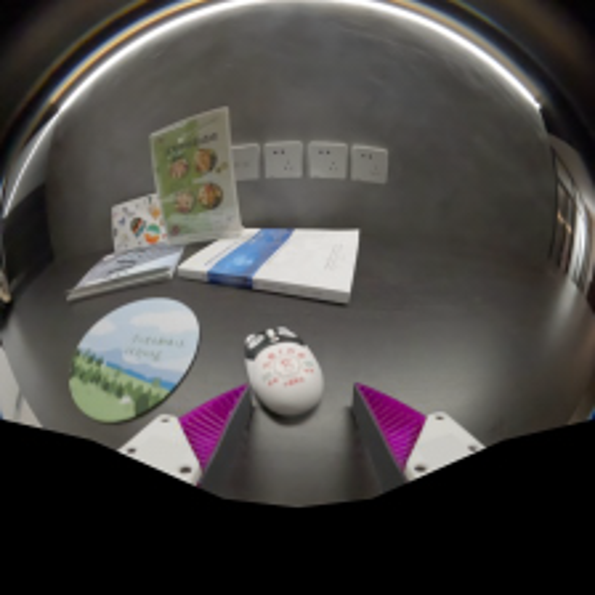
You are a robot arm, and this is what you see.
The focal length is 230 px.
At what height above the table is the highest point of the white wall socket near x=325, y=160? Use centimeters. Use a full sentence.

The top of the white wall socket near x=325, y=160 is 23.2 centimeters above the table.

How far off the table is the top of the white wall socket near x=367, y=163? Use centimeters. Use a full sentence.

The top of the white wall socket near x=367, y=163 is 23.2 centimeters above the table.

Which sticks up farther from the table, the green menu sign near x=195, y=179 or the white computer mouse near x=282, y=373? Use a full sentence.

Of the green menu sign near x=195, y=179 and the white computer mouse near x=282, y=373, the green menu sign is taller.

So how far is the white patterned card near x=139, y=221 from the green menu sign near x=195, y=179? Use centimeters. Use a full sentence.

From the white patterned card near x=139, y=221 to the green menu sign near x=195, y=179 it is 23.8 centimeters.

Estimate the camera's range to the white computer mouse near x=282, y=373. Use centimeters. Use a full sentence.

From the viewpoint of this photo, the white computer mouse near x=282, y=373 is 17.9 centimeters away.

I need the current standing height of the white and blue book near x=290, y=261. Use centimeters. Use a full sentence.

As it sits, the white and blue book near x=290, y=261 is 3.5 centimeters tall.

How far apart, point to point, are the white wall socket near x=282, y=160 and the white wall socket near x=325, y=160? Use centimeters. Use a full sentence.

Measured point to point, the white wall socket near x=282, y=160 and the white wall socket near x=325, y=160 are 10.0 centimeters apart.

